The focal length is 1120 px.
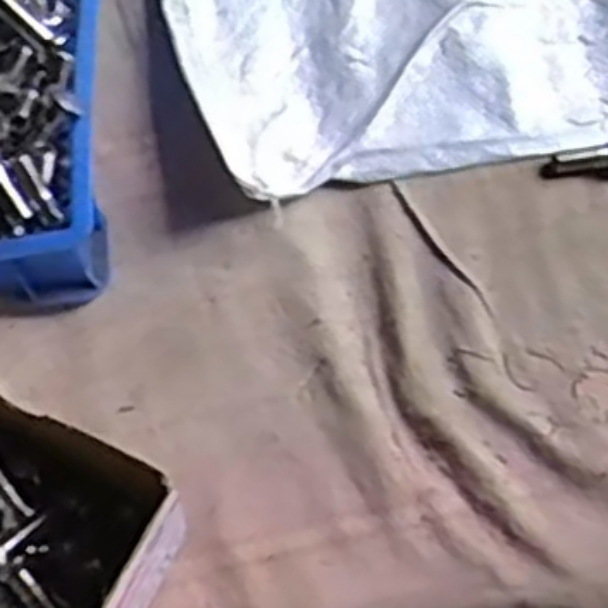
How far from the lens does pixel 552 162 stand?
1.884ft

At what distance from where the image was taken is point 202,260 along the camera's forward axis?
55.8 centimetres

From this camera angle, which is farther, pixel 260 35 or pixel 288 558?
pixel 260 35

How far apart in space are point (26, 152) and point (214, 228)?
0.339 ft

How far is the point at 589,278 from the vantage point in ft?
1.834

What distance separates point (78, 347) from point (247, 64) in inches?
7.01

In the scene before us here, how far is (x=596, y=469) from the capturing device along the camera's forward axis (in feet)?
1.687

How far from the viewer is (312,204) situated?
57.9 centimetres

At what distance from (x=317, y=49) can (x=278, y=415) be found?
0.207m

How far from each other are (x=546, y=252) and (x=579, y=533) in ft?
0.453

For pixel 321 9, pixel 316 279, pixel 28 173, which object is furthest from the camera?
pixel 321 9

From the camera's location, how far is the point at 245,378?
21.30 inches

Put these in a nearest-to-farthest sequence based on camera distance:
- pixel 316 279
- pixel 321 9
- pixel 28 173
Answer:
1. pixel 28 173
2. pixel 316 279
3. pixel 321 9

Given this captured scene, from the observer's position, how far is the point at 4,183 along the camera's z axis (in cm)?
49.5

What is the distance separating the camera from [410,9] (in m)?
0.611

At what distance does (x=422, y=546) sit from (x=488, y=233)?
15.9cm

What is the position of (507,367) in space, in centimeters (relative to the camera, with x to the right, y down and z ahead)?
(9.6, 3.0, 53.7)

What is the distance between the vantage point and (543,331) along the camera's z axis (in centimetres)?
54.3

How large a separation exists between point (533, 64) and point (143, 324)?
250mm

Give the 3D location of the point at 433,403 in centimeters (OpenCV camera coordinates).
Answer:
(6.1, 4.7, 53.6)

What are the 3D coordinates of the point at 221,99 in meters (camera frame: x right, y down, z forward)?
(-0.043, -0.106, 0.572)

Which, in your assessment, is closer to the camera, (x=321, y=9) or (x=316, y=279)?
(x=316, y=279)

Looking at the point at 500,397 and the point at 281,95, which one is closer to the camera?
the point at 500,397
